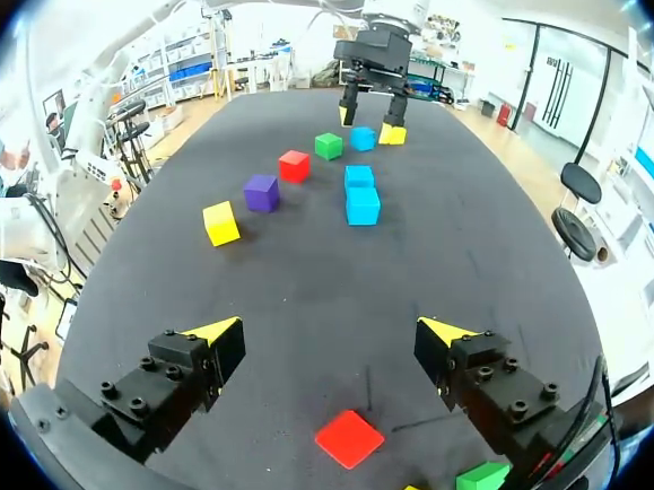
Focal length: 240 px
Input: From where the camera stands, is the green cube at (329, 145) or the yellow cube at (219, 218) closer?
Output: the yellow cube
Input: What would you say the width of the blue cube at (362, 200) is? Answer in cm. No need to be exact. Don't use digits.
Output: three centimetres
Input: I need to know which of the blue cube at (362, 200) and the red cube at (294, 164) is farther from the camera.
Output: the red cube
